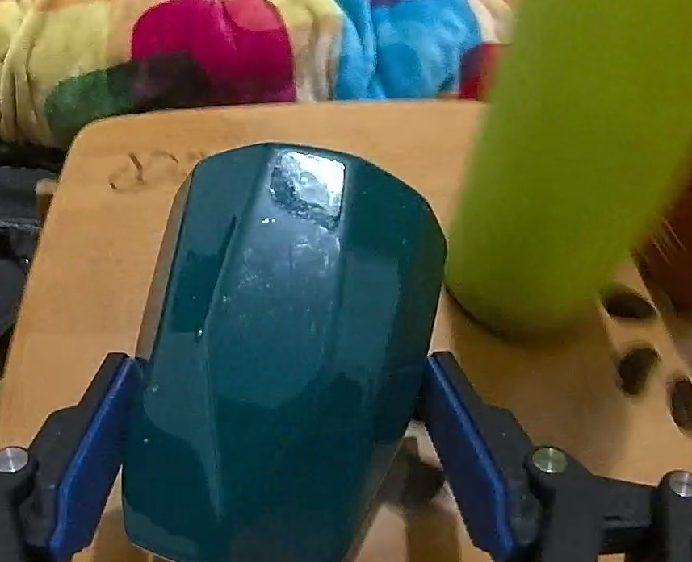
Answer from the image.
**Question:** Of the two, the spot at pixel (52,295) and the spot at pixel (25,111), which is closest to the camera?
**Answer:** spot at pixel (52,295)

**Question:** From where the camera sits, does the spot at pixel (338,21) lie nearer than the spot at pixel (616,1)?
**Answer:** No.

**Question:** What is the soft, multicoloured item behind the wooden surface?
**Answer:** A patterned blanket or fabric

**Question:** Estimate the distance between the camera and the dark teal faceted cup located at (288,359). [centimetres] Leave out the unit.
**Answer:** 8.8

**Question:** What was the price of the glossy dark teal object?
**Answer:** The photo cannot show its price.

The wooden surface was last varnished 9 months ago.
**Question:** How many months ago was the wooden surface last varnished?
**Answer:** The wooden surface was last varnished 9 months ago.

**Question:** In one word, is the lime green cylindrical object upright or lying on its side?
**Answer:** Upright

